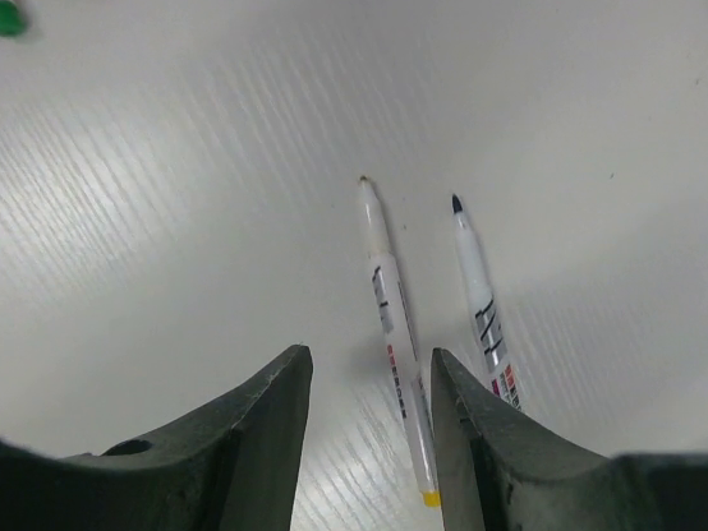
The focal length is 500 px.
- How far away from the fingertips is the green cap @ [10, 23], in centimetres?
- 16.8 cm
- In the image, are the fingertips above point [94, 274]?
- no
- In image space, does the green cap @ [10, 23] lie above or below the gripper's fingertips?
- above
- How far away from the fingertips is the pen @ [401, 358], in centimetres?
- 4.0 cm
